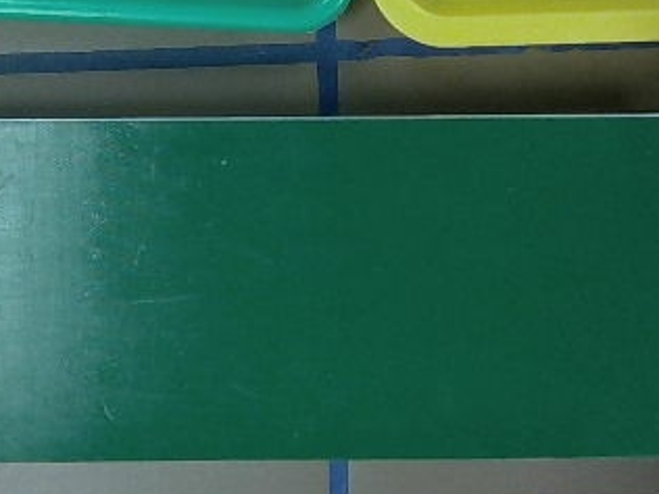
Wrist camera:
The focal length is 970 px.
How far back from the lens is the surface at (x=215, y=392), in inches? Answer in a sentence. Measured from the camera, the surface at (x=215, y=392) is 17 inches away.
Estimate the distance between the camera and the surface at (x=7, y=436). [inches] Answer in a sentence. In this image, the depth of the surface at (x=7, y=436) is roughly 17 inches.
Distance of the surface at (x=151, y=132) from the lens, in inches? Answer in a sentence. Measured from the camera, the surface at (x=151, y=132) is 16 inches away.
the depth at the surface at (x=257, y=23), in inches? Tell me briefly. The surface at (x=257, y=23) is at a depth of 17 inches.
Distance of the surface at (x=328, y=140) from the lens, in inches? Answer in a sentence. From the lens, the surface at (x=328, y=140) is about 16 inches away.
